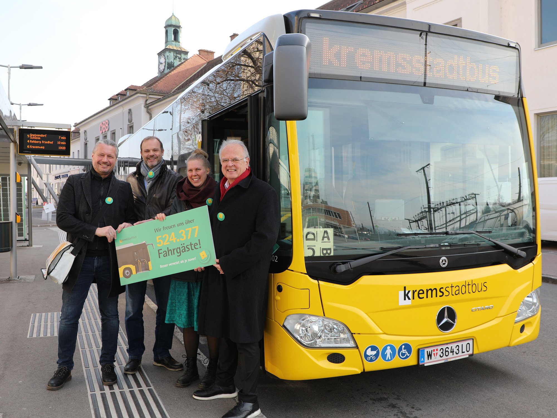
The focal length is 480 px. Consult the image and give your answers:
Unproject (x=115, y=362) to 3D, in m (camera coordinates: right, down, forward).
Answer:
(-1.54, 1.45, 4.49)

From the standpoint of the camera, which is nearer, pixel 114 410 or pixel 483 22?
pixel 114 410

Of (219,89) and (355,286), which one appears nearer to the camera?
(355,286)

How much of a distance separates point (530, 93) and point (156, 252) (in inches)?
558

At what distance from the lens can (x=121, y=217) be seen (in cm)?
402

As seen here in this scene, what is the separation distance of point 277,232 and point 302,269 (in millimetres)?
300

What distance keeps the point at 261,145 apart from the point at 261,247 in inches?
30.2

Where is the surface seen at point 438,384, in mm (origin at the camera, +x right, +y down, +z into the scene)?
(1323, 1444, 3924)

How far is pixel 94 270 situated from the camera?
3951 millimetres

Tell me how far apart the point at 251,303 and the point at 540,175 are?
14.2m

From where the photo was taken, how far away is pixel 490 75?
3768mm

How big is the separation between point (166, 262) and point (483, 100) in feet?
9.13

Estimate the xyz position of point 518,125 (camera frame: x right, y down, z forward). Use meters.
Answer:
(1.95, -0.68, 3.86)

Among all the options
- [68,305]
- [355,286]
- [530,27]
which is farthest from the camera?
[530,27]

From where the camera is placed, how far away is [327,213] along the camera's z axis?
3.20m

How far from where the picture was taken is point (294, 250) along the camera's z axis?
3.14m

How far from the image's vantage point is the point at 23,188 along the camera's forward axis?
13.8 metres

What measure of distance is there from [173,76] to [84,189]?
40.6 m

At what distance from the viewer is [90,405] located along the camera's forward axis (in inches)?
139

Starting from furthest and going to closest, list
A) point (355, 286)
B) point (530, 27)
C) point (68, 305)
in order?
point (530, 27) → point (68, 305) → point (355, 286)

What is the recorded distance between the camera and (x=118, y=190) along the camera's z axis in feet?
13.1

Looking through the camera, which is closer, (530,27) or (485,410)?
(485,410)

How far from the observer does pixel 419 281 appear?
10.8 feet
